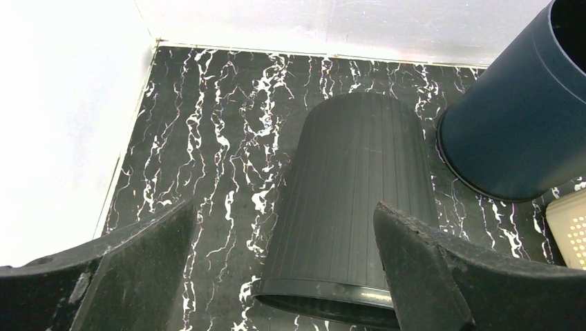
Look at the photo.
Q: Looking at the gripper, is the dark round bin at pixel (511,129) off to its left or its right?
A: The dark round bin at pixel (511,129)? right.
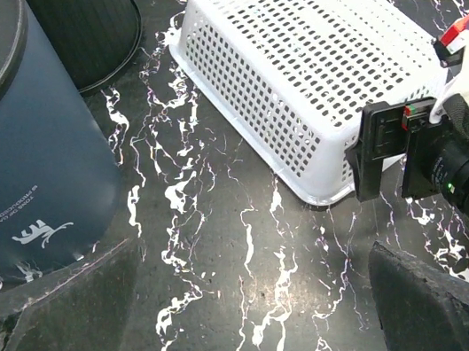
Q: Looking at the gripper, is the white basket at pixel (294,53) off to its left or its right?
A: The white basket at pixel (294,53)? right.
